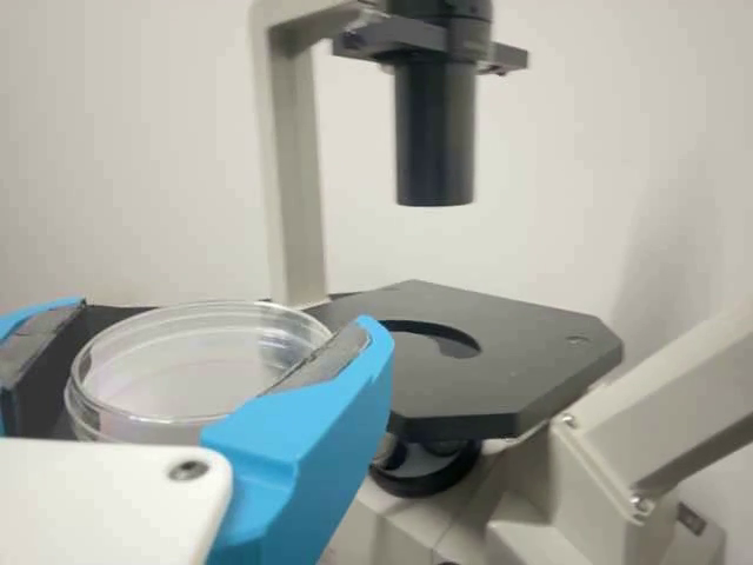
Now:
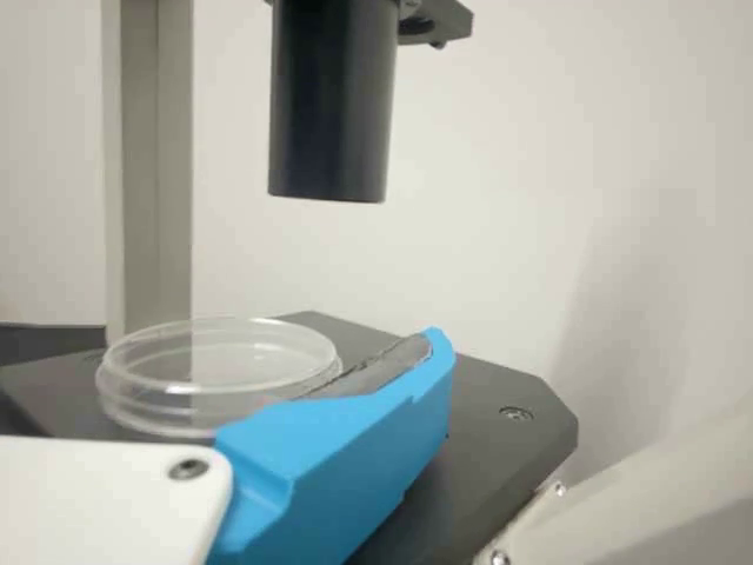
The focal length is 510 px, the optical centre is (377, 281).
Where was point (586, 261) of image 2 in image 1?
[628, 276]
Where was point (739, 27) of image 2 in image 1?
[730, 96]
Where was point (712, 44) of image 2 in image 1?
[710, 109]
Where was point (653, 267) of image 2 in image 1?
[681, 278]
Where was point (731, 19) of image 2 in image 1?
[723, 91]
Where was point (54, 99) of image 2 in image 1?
[173, 165]
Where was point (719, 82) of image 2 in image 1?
[718, 137]
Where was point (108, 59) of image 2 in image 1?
[278, 158]
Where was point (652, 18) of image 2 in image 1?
[663, 91]
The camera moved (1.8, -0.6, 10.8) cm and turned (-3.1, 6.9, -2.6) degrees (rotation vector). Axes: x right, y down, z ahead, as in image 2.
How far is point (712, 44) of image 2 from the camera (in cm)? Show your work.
Match in image 1: (710, 109)
Lens distortion: small
Corrected for the turn = (710, 109) rotated by (3.1, -6.9, 2.6) degrees = (641, 104)
Parallax in x = 641 - 712 = -71 px
Pixels from centre = 641 - 377 = 264 px
Depth = (focal length * move right - pixels from centre * move ahead) / parallax = (510 * 1.8 - 264 * 10.8) / (-71) = (918 - 2851.2) / (-71) = -1933.2 / (-71) = 27.2 cm
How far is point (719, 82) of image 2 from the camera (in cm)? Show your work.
Match in image 1: (718, 137)
Lens distortion: small
Corrected for the turn = (718, 137) rotated by (3.1, -6.9, 2.6) degrees = (646, 131)
Parallax in x = 646 - 719 = -73 px
Pixels from centre = 646 - 377 = 269 px
Depth = (focal length * move right - pixels from centre * move ahead) / parallax = (510 * 1.8 - 269 * 10.8) / (-73) = (918 - 2905.2) / (-73) = -1987.2 / (-73) = 27.2 cm
